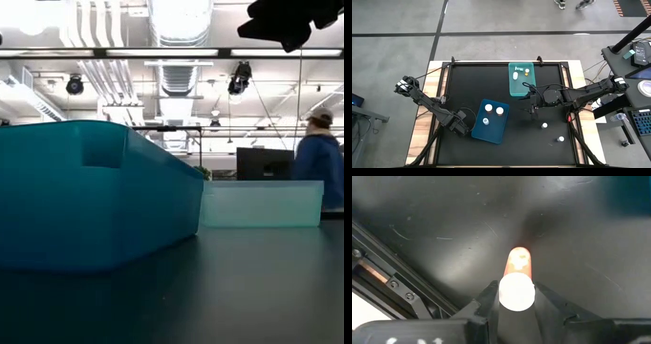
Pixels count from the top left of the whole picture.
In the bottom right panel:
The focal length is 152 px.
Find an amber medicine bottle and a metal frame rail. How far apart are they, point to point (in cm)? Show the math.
Amber medicine bottle: pixel (518, 263), depth: about 11.9 cm
Metal frame rail: pixel (380, 277), depth: about 17.7 cm
Offset in the image plane: about 15.8 cm
Depth offset = 17.7 - 11.9 = 5.8 cm
Total distance = sqrt(offset in the image plane^2 + depth offset^2) = sqrt(15.8^2 + 5.8^2) = 16.8 cm
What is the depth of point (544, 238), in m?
0.150
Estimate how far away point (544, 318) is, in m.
0.080
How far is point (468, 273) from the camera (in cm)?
17.6
